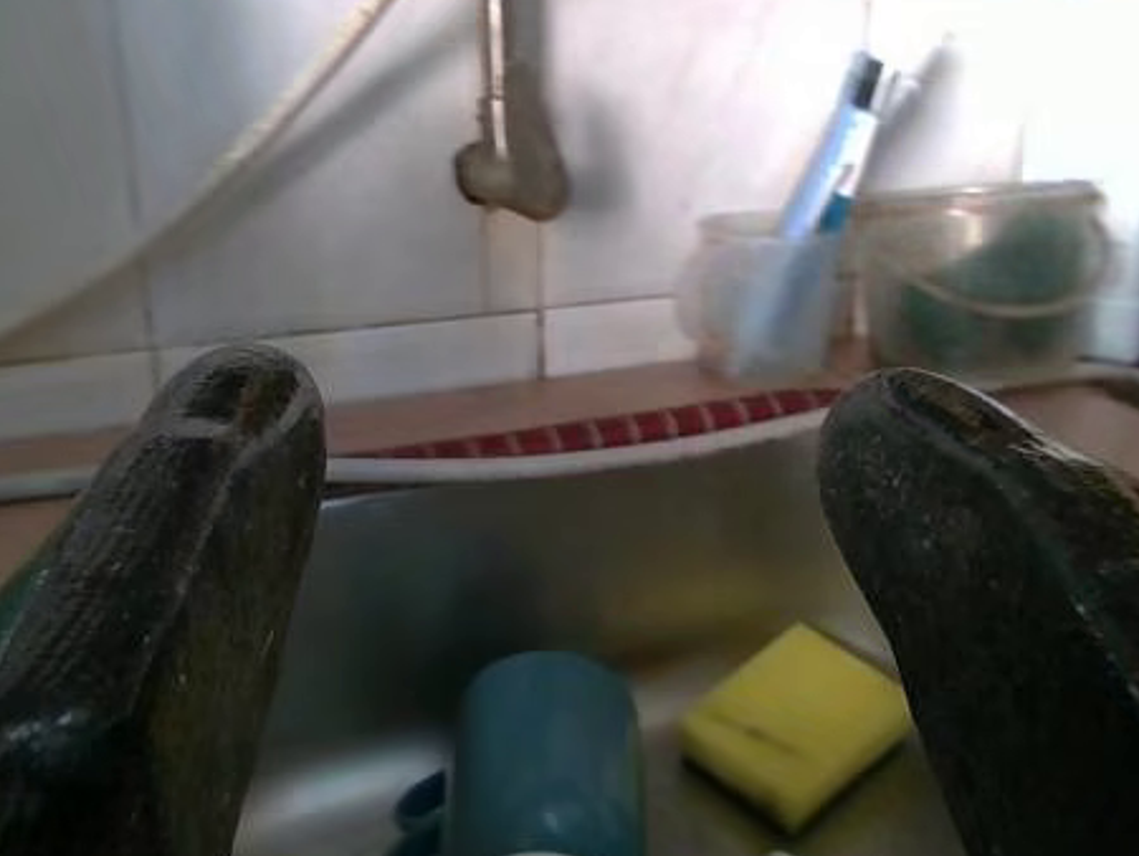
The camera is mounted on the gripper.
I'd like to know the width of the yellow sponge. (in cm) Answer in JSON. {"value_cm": 6.8}
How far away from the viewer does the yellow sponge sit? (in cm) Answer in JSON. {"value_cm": 45.0}
